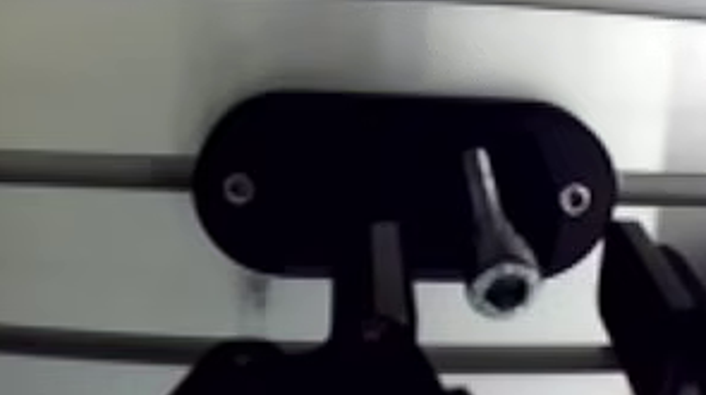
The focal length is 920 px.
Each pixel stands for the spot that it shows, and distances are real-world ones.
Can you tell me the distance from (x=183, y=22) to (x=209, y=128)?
26 mm

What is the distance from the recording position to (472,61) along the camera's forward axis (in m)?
0.222

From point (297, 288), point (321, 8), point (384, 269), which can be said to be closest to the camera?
point (384, 269)

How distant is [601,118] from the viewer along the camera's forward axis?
228 mm

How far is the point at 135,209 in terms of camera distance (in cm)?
23.1

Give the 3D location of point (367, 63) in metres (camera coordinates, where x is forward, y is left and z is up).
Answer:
(0.222, -0.003, 0.032)

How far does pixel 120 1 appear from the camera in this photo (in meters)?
0.215

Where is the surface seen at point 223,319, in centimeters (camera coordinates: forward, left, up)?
(24.1, 3.4, -3.2)

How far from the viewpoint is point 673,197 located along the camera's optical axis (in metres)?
0.240

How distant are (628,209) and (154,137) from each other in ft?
0.407

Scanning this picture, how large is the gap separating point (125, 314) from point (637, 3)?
157 mm

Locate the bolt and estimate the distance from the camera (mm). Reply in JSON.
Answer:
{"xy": [491, 219], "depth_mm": 190}

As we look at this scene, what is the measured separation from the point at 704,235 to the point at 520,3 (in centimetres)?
8.2

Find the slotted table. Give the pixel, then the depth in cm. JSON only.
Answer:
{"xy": [56, 70], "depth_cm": 21.9}

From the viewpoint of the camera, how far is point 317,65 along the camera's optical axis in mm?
221

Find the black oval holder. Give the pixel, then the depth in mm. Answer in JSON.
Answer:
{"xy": [293, 178], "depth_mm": 218}

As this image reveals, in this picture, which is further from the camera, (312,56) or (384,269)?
(312,56)

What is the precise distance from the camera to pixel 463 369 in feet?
0.824

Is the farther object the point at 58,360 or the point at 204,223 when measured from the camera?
the point at 58,360

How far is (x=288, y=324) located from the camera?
242 mm
